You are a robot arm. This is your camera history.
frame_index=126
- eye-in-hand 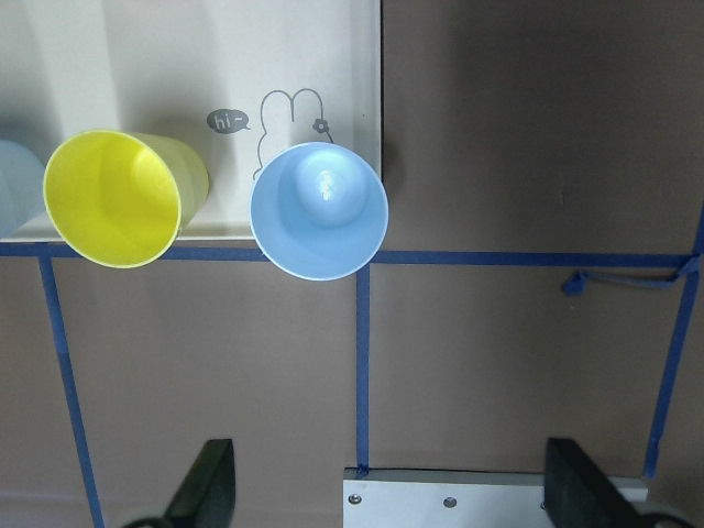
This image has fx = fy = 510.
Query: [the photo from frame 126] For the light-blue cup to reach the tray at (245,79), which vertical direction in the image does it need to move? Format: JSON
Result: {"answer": "up"}
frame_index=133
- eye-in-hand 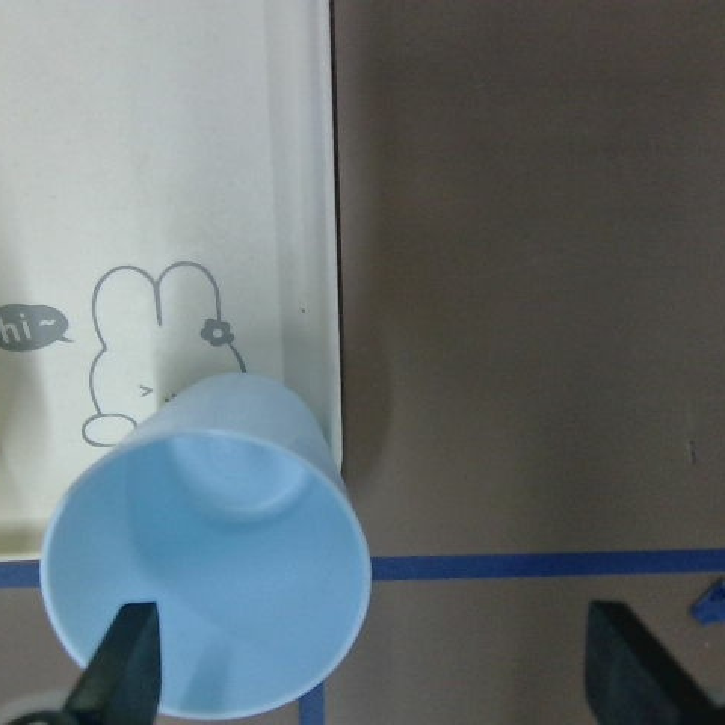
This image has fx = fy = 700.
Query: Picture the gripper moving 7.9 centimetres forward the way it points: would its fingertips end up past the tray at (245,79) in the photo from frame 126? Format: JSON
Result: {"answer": false}
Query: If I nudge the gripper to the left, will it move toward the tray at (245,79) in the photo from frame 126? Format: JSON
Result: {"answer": true}
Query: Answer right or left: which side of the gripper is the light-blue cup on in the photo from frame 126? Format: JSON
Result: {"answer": "left"}
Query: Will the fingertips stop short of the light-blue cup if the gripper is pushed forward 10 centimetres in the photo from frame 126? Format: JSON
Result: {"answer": true}
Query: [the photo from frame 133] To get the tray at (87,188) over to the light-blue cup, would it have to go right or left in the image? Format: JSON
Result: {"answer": "right"}
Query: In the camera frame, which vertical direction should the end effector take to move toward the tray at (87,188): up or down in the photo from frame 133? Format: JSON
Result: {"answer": "up"}
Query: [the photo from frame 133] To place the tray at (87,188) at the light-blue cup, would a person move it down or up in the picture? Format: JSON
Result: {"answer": "down"}
